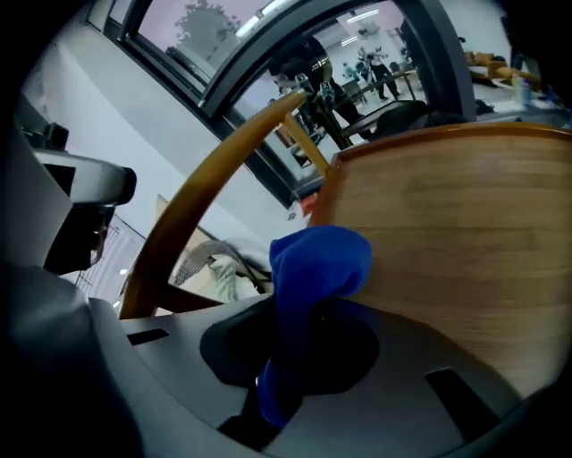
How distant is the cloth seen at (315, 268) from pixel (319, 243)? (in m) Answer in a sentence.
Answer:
The 3D distance between pixel (319, 243) and the cloth seen at (315, 268) comes to 0.020 meters.
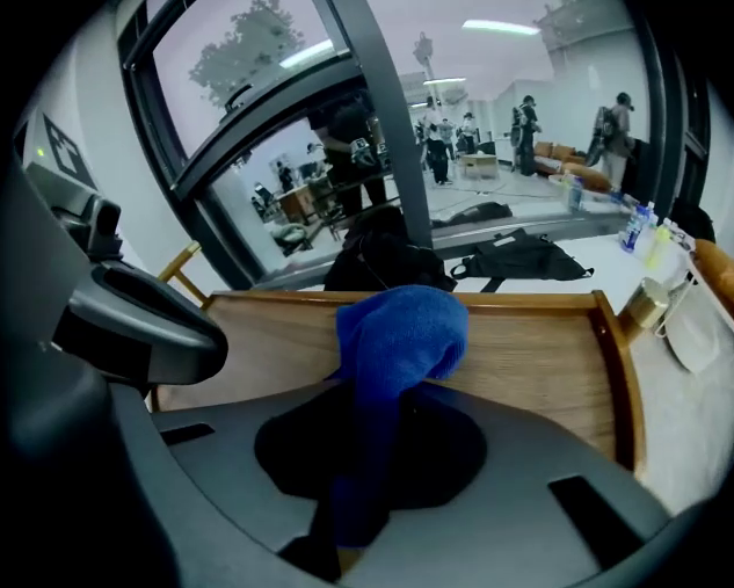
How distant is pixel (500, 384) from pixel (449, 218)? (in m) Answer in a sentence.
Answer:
The 3D distance between pixel (449, 218) and pixel (500, 384) comes to 0.822 meters.
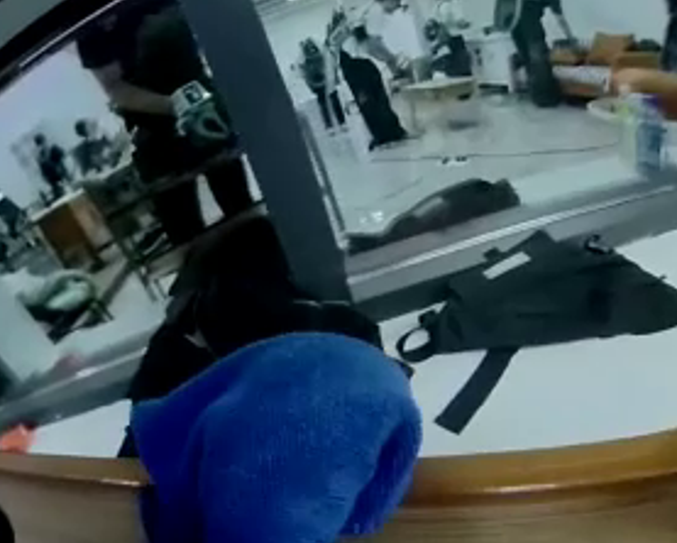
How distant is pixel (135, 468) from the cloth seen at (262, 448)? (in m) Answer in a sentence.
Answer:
The 3D distance between the cloth seen at (262, 448) and pixel (135, 468) comes to 0.083 meters.
